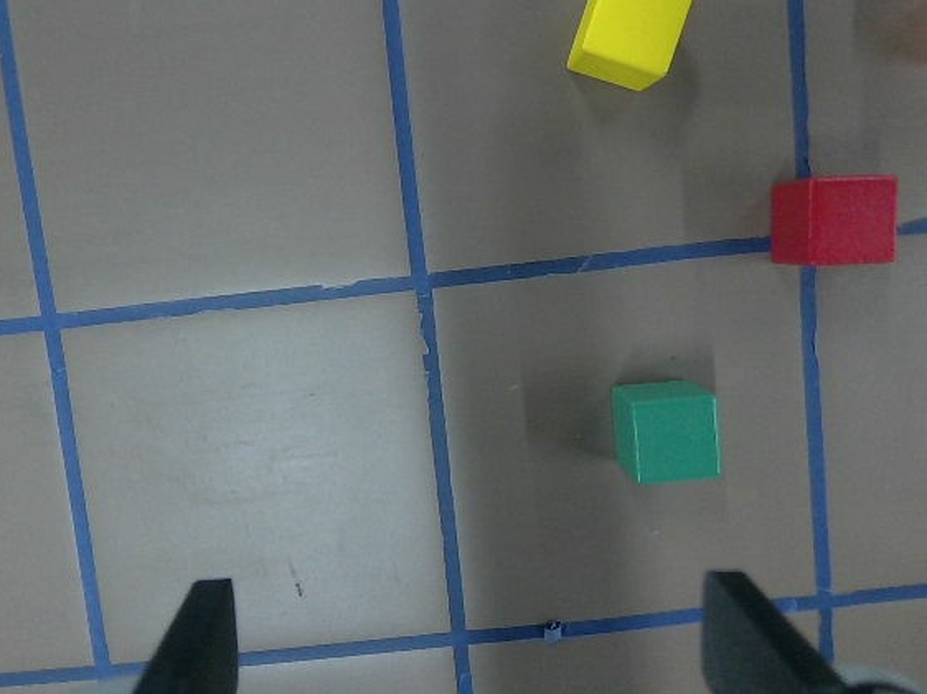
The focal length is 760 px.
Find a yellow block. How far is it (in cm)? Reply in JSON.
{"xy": [635, 10], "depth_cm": 41.3}
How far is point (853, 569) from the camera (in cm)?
49.5
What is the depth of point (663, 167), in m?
0.47
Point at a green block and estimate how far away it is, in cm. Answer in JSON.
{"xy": [665, 421], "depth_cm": 43.4}
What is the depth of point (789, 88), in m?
0.46
